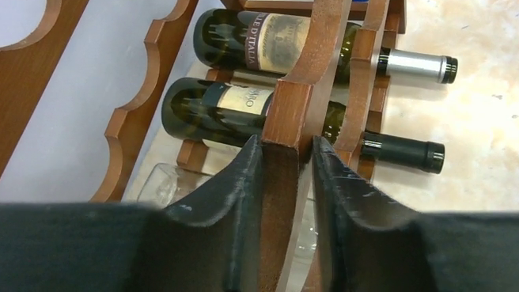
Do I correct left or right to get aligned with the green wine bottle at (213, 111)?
left

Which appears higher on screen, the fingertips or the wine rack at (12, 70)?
the wine rack at (12, 70)

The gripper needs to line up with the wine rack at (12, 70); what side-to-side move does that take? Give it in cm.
18.1 cm to the left

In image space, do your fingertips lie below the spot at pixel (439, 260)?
no

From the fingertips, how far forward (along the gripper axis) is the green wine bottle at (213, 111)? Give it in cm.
14.0 cm

